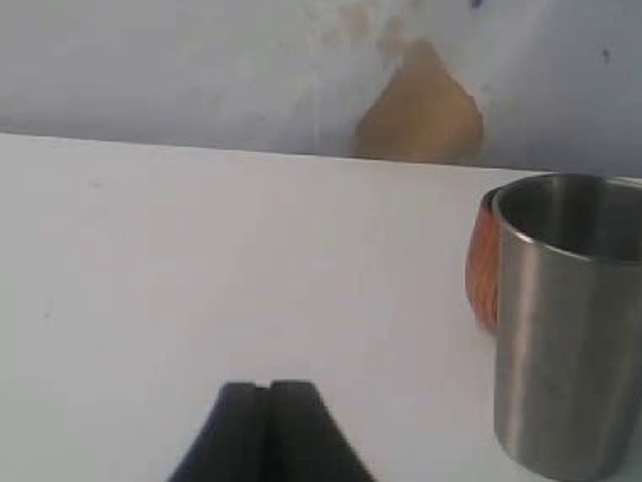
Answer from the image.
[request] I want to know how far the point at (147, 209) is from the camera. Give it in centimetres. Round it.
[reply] about 60 cm
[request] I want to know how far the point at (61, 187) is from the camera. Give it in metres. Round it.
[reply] about 0.63 m
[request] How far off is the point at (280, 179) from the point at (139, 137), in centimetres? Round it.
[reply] about 16 cm
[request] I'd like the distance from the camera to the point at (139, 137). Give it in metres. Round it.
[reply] about 0.75 m
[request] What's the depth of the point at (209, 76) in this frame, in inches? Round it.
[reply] about 28 in
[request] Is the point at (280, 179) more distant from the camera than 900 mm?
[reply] no
